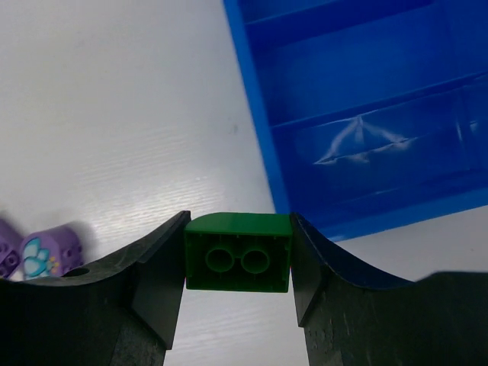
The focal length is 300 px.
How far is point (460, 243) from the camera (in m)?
0.286
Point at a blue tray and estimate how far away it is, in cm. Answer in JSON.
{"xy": [259, 137], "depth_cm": 21.3}
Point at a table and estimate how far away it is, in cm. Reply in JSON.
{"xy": [114, 114], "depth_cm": 29.7}
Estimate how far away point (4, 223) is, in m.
0.300
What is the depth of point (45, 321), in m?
0.050
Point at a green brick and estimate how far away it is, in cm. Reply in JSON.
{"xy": [238, 267], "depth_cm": 13.0}
